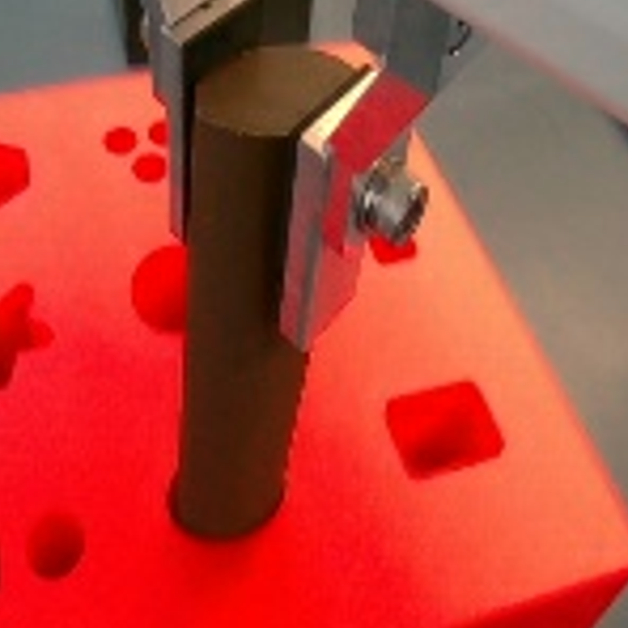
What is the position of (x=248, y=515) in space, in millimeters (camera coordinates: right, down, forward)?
(-19, 43, 188)

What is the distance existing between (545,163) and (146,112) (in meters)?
0.226

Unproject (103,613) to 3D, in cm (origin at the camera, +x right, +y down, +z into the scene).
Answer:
(-5.8, 6.2, 17.4)

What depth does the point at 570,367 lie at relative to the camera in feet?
1.038

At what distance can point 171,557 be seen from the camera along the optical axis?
0.186 metres

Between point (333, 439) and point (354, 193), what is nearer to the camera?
point (354, 193)

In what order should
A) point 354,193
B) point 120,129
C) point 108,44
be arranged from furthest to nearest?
point 108,44 → point 120,129 → point 354,193

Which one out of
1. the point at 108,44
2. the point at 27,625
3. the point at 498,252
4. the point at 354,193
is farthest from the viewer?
the point at 108,44

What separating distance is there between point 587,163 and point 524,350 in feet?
0.613

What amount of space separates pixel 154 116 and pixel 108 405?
0.123 meters

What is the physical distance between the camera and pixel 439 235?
0.906 feet

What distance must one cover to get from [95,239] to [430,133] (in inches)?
8.63

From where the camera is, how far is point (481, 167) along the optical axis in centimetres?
38.9

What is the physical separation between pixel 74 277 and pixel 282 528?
107 mm

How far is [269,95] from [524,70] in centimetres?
35.6

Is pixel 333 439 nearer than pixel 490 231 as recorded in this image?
Yes

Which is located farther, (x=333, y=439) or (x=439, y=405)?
(x=439, y=405)

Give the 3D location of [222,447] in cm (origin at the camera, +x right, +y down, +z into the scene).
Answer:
(-2.4, 2.6, 17.1)

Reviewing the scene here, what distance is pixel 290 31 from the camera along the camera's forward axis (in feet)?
1.455

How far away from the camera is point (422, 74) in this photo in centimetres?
10.1

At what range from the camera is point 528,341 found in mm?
251

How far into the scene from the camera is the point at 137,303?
0.251 meters

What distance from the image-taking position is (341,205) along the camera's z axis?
0.384 feet
